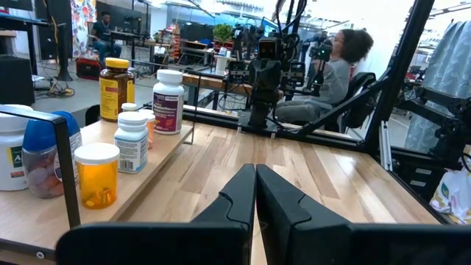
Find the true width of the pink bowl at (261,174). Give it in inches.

There isn't a pink bowl in this view.

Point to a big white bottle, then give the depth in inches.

(168,104), 19.1 inches

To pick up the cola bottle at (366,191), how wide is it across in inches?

I don't see any cola bottle in this image.

